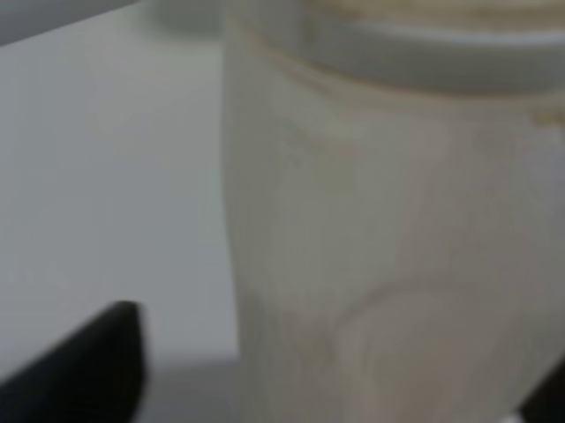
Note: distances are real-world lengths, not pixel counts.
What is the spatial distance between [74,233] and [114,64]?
0.099 metres

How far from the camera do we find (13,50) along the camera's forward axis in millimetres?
232

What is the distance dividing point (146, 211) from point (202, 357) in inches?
2.11

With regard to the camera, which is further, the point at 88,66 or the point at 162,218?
the point at 88,66

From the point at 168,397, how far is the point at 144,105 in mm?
121

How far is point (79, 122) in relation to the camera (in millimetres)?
194

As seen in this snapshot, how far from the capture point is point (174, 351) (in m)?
0.128

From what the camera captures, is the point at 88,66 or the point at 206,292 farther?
the point at 88,66

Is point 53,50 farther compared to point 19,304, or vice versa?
point 53,50

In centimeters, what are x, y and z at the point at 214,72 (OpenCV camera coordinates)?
(-2.8, -5.7, 22.6)

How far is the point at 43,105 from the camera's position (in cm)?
20.2

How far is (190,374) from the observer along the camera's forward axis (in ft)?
0.405

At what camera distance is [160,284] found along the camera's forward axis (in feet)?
0.466

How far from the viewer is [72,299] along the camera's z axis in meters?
0.137

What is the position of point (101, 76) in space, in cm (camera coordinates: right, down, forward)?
(-7.3, -5.4, 21.9)

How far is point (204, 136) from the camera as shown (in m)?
0.192

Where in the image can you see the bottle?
(388, 221)

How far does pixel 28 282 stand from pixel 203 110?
92 mm
